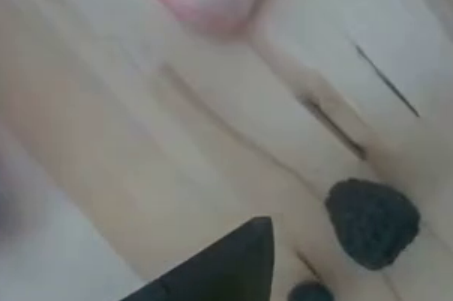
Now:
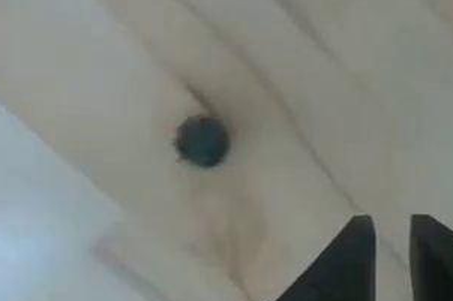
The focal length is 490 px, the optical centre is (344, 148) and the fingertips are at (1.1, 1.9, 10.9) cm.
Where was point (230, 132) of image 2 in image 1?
[335, 296]
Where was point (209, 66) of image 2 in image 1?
[315, 234]
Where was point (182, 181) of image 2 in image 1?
out of view
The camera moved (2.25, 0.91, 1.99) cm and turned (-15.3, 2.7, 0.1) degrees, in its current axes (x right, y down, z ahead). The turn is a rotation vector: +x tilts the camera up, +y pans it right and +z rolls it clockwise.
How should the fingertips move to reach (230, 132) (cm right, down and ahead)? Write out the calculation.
In image 1: (335, 296)
Lens distortion: small
Corrected for the turn = (335, 296) rotated by (15.3, -2.7, -0.1) degrees = (313, 161)
Disparity in x = 313 - 230 = 83 px
Pixels from centre = 313 - 344 = -31 px
Depth = (focal length * move right - pixels from centre * move ahead) / disparity = (490 * 2.25 - (-31) * 1.99) / 83 = (1102.5 - (-61.69)) / 83 = 1164.19 / 83 = 14.0 cm
Right of the camera = (x - centre x) * depth / focal length = (230 - 344) * 14.0 / 490 = -3.3 cm
Down from the camera = (y - centre y) * depth / focal length = (132 - 148) * 14.0 / 490 = -0.5 cm
From the fingertips = (right, down, depth) - fingertips = (-3.3, -0.5, 14.0) - (1.1, 1.9, 10.9) = (-4.4, -2.4, 3.1) cm
Between the fingers? no
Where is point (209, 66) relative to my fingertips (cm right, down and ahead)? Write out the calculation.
In image 1: (315, 234)
Lens distortion: small
Corrected for the turn = (315, 234) rotated by (15.3, -2.7, -0.1) degrees = (292, 102)
Disparity in x = 292 - 209 = 83 px
Pixels from centre = 292 - 344 = -52 px
Depth = (focal length * move right - pixels from centre * move ahead) / disparity = (490 * 2.25 - (-52) * 1.99) / 83 = (1102.5 - (-103.48)) / 83 = 1205.98 / 83 = 14.5 cm
Right of the camera = (x - centre x) * depth / focal length = (209 - 344) * 14.5 / 490 = -4.0 cm
Down from the camera = (y - centre y) * depth / focal length = (66 - 148) * 14.5 / 490 = -2.4 cm
From the fingertips = (right, down, depth) - fingertips = (-4.0, -2.4, 14.5) - (1.1, 1.9, 10.9) = (-5.1, -4.3, 3.6) cm
Between the fingers? no
